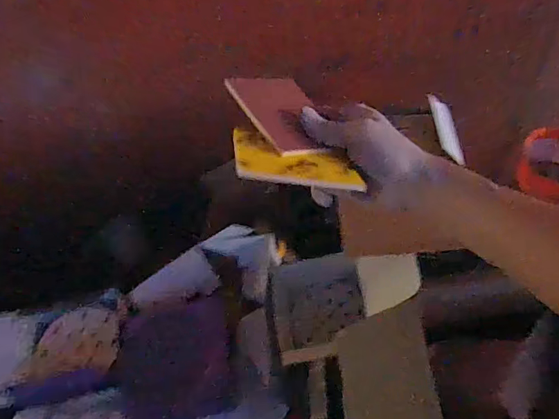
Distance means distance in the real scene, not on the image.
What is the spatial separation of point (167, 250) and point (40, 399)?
0.314 m

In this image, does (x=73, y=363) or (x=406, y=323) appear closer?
(x=406, y=323)

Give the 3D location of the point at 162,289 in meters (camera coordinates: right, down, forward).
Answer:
(-0.223, 0.154, 0.862)

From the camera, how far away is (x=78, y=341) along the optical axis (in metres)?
0.791

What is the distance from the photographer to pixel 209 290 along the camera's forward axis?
87.6cm

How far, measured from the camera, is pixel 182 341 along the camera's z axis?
83.3 cm

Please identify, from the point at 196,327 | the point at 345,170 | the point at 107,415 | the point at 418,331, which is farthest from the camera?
the point at 196,327

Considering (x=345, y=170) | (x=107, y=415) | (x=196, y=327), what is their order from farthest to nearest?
1. (x=196, y=327)
2. (x=107, y=415)
3. (x=345, y=170)

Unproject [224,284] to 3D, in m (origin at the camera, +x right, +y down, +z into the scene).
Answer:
(-0.107, 0.152, 0.882)

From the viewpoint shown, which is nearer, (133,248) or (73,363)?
(73,363)

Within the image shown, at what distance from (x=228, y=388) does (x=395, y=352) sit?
346 mm

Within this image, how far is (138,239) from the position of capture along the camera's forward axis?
0.877 meters

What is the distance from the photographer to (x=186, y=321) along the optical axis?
849 millimetres

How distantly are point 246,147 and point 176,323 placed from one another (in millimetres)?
583

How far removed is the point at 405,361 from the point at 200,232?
20.40 inches

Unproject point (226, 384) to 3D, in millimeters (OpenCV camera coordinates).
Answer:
(-91, 311, 784)

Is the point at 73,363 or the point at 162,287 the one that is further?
the point at 162,287

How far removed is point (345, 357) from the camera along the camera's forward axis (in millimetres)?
614

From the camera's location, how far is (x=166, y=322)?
2.758ft

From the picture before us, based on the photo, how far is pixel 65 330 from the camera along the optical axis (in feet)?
2.615

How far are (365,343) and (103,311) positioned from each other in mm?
489

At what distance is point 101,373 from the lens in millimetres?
776

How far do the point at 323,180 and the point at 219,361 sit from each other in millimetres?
577
